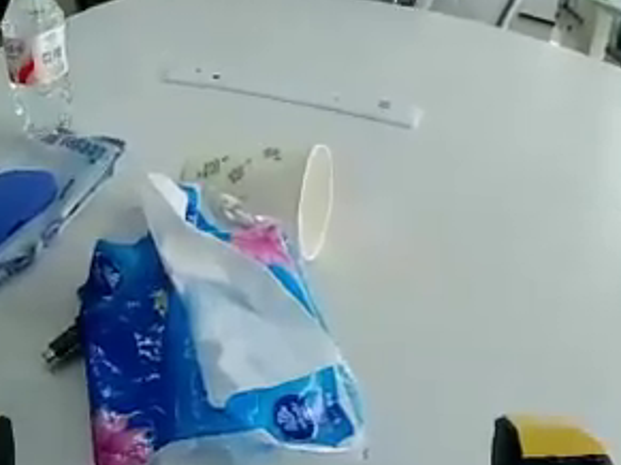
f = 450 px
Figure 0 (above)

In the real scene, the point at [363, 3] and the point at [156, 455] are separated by 984 mm, point to point.
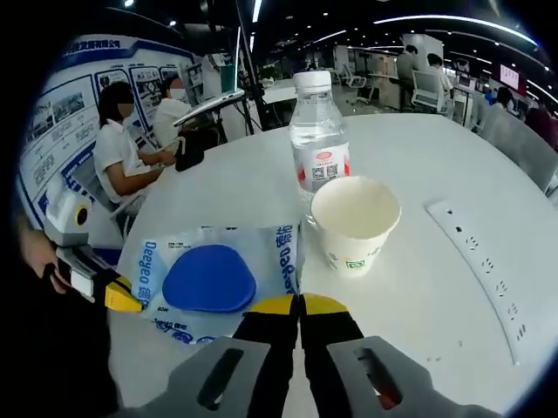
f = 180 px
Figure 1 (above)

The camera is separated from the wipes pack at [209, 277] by 174 mm.
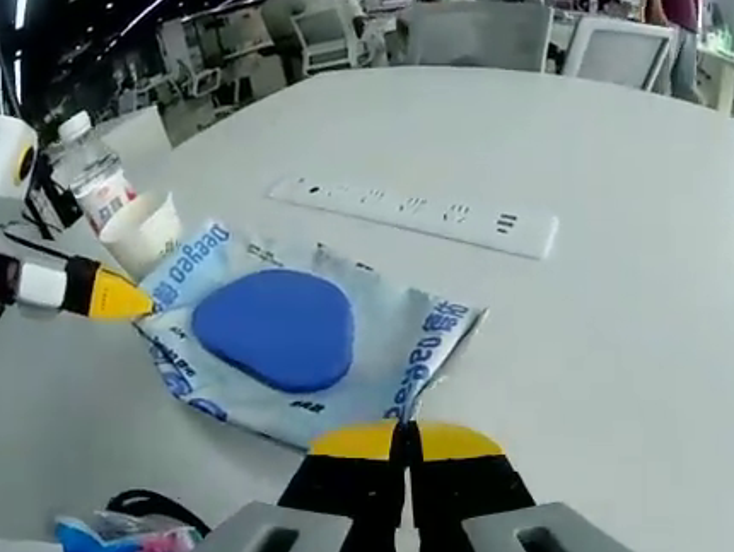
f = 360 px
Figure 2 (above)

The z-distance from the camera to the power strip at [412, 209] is 316 mm.
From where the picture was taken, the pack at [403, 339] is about 196 mm away.
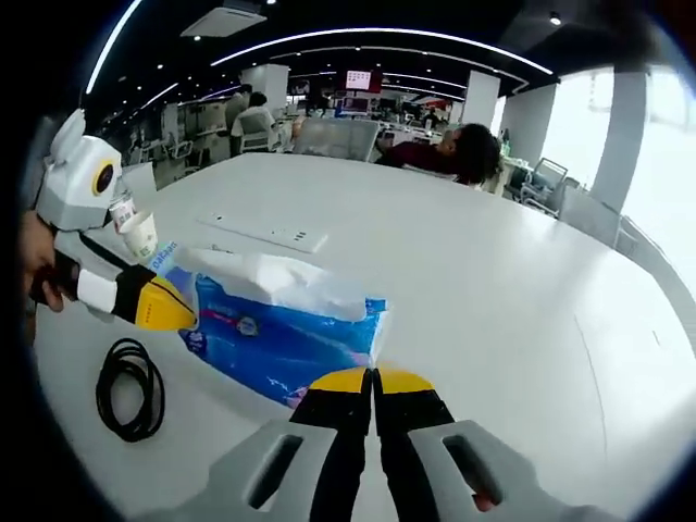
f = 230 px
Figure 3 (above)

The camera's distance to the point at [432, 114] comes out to 4057 mm.
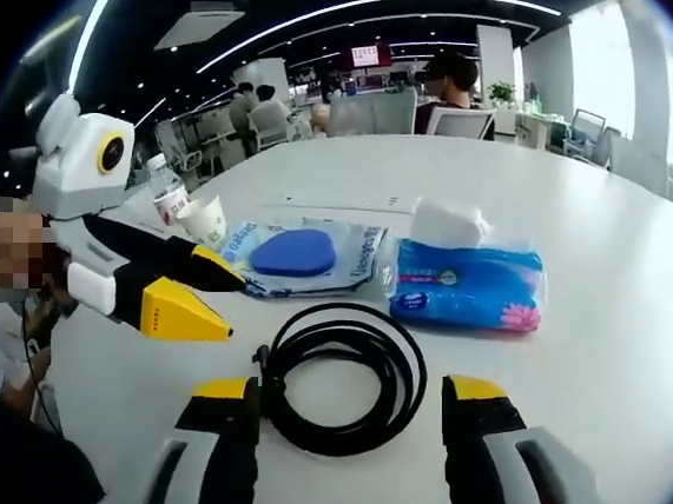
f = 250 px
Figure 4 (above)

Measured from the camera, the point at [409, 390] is 152 mm away.
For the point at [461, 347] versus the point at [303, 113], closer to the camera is the point at [461, 347].
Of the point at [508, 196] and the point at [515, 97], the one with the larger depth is the point at [515, 97].
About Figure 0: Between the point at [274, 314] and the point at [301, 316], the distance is 10 mm.
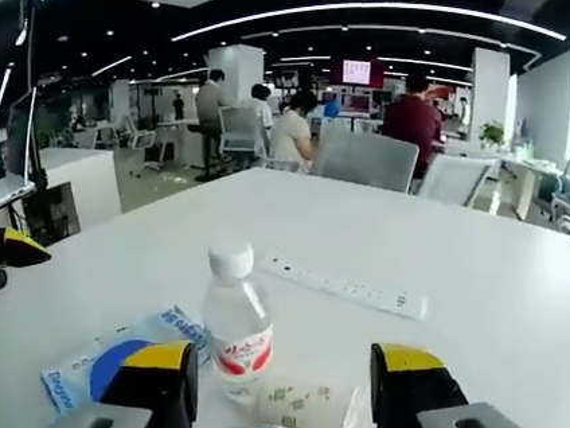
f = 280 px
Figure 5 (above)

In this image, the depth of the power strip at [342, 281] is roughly 458 mm.
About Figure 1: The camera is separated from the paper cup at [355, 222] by 136 mm.
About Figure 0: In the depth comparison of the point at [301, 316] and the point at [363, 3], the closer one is the point at [301, 316].
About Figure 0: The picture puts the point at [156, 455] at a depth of 127 mm.
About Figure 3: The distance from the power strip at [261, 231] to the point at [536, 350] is 466 mm.
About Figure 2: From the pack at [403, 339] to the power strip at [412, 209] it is 154 mm.
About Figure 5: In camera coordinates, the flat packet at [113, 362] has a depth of 257 mm.
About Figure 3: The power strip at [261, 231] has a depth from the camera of 373 mm.
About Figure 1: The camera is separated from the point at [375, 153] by 360 mm.
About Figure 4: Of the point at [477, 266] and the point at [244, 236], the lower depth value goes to the point at [477, 266].
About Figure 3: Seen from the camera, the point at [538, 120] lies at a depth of 2343 mm.
